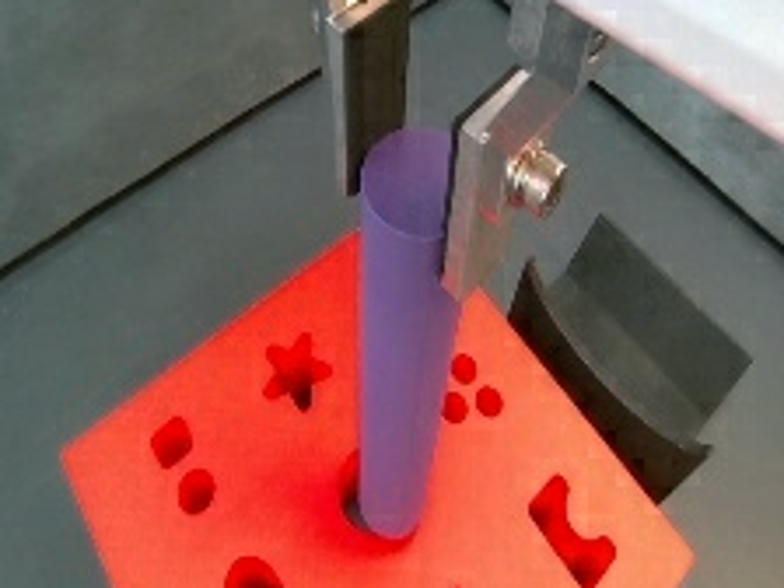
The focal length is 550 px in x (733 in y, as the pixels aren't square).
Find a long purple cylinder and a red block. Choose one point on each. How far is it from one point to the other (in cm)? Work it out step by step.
Long purple cylinder: pixel (407, 323), depth ≈ 17.0 cm
Red block: pixel (537, 568), depth ≈ 26.1 cm
Offset across the image ≈ 11.0 cm
Depth offset = 26.1 - 17.0 = 9.1 cm
Distance = √(offset across the image² + depth offset²) = √(11.0² + 9.1²) = 14.3 cm
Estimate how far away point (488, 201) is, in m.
0.128
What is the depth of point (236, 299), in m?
0.374
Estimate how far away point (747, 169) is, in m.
0.429
